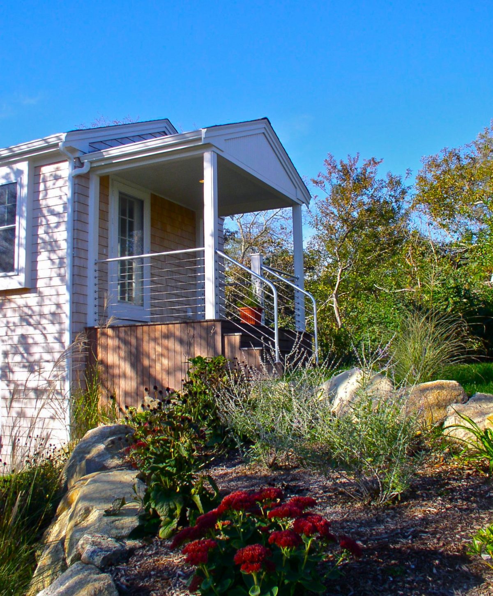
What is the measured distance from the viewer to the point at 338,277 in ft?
54.2

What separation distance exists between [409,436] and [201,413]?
6.54 feet

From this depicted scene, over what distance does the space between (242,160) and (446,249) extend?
1072cm

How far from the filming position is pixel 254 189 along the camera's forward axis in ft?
30.9

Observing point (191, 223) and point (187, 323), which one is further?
point (191, 223)

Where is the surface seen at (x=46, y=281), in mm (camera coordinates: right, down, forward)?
(-2807, -230, 7852)

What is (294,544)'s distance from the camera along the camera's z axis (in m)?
2.05

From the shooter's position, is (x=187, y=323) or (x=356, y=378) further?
(x=187, y=323)

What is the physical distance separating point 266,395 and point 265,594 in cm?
240

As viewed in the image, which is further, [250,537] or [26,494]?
[26,494]

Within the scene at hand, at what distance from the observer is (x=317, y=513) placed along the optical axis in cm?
308

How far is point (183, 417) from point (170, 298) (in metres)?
5.87

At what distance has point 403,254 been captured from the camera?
15.3m

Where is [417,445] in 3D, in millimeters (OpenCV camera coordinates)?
(1194, 1032, 3908)

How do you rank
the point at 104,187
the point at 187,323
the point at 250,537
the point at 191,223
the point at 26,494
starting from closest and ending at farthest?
the point at 250,537 → the point at 26,494 → the point at 187,323 → the point at 104,187 → the point at 191,223

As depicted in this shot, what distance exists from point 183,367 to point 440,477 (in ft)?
12.4

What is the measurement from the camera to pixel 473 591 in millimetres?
2248

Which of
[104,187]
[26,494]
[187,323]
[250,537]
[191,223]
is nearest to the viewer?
[250,537]

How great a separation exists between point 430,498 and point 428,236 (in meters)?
15.1

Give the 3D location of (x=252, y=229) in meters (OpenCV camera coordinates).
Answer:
(0.23, -2.87, 23.47)

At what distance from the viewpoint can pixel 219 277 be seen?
7.77m

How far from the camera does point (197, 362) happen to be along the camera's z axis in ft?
18.3

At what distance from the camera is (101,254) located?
26.9 feet
